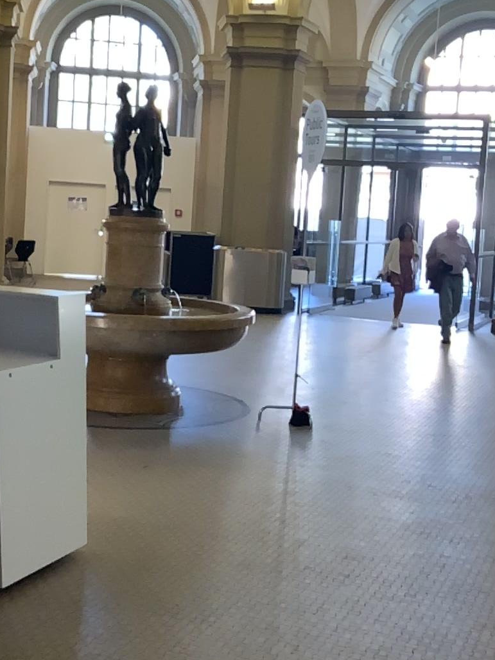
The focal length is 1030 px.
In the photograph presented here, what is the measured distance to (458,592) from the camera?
444 cm

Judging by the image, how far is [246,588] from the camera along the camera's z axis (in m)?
4.33

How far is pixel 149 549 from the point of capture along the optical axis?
4710 millimetres

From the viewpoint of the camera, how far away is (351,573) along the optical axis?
457cm

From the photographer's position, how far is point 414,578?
4565mm

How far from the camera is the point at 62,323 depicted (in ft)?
15.7
